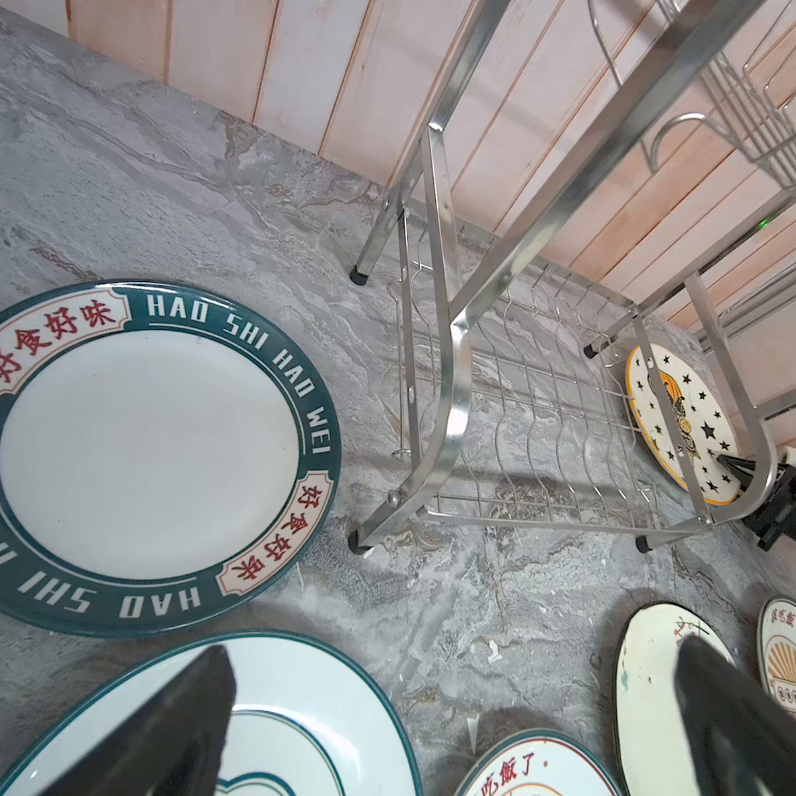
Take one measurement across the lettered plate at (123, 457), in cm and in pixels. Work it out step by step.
Physical size ≈ 18.9 cm
Edge pixels: (121, 282), (121, 635)
Apparent size = 635 − 282 = 353 px
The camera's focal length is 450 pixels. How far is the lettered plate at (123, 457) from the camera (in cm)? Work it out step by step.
Depth = focal length × physical size / apparent size = 450 × 18.9 / 353 = 24.1 cm
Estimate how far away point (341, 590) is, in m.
0.287
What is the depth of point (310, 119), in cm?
42.9
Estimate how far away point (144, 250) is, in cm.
31.4
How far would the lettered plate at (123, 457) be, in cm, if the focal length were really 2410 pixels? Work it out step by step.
Depth = focal length × physical size / apparent size = 2410 × 18.9 / 353 = 129.0 cm
